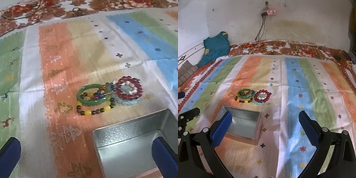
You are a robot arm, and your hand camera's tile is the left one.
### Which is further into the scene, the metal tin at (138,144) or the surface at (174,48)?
The farther one is the surface at (174,48).

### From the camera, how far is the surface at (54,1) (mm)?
Maybe 835 mm.

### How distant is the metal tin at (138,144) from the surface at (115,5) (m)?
The distance is about 0.756 m.

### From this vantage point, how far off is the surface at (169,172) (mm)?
It's 75 mm away.

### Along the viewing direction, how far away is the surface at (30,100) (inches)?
Depth: 14.6 in.

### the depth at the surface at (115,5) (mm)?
Looks like 787 mm.

